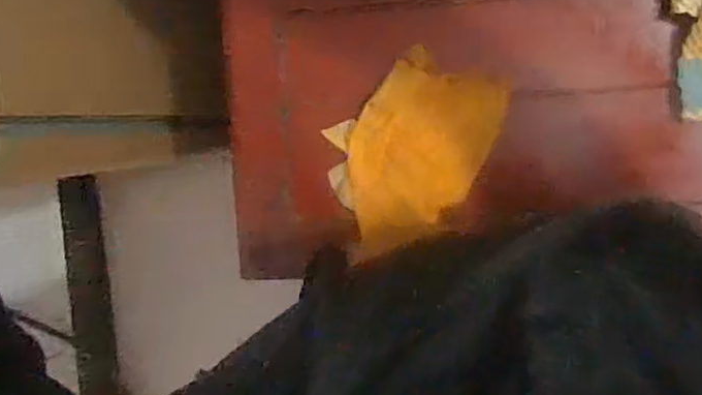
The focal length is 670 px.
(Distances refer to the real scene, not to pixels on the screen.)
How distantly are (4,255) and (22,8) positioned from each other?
7.45 inches

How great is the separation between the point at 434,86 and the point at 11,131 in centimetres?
33.1

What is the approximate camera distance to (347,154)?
59.0cm

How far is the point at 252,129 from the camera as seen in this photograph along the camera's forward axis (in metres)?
0.578

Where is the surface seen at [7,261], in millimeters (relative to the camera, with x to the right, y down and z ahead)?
(-264, 48, 549)

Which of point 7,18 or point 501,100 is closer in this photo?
point 7,18

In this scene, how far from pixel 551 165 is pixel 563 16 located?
5.32 inches

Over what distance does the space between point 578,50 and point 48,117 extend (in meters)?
0.448

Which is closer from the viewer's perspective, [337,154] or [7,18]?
[7,18]

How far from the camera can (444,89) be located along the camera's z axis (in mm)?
559

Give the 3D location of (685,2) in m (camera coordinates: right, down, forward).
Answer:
(0.273, -0.158, 0.509)

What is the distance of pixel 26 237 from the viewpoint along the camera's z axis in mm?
563

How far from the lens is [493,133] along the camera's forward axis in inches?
22.33

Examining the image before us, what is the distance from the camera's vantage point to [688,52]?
520mm

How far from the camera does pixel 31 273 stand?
1.877 feet

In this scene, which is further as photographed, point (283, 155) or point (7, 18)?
point (283, 155)

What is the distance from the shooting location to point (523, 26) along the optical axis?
0.573 meters

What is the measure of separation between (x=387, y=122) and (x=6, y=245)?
0.313m

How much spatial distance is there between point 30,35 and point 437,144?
0.331 meters

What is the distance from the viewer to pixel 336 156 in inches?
23.29

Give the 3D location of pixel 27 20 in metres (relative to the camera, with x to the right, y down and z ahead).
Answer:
(-0.244, -0.136, 0.522)
